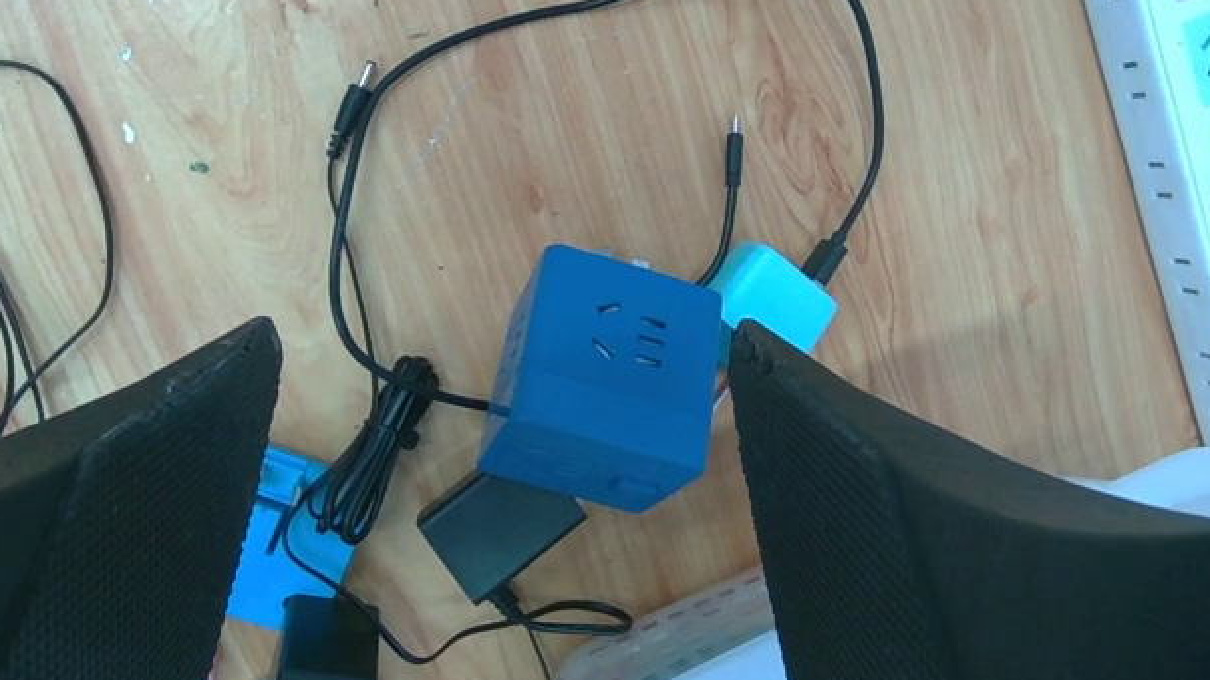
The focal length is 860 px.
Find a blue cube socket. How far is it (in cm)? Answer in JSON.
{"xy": [599, 416], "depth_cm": 24.1}
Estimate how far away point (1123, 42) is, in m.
0.33
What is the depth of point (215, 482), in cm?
11.9
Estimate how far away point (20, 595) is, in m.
0.07
